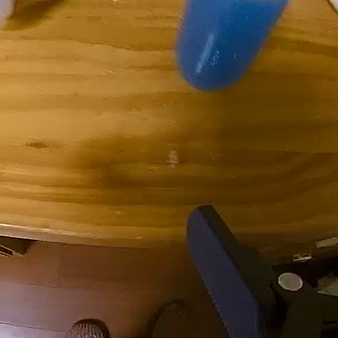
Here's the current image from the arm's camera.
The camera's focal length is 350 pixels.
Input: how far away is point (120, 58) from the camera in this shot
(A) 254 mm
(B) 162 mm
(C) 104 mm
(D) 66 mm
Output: A
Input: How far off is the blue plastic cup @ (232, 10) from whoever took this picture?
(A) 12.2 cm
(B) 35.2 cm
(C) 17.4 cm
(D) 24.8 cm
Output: C
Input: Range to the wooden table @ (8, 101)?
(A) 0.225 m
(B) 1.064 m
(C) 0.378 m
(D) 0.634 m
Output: A
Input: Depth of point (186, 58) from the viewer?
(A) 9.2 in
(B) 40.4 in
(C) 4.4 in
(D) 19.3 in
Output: A
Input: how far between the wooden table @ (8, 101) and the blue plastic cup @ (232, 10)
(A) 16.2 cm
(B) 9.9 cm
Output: A
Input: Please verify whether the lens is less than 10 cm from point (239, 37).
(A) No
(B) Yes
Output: A
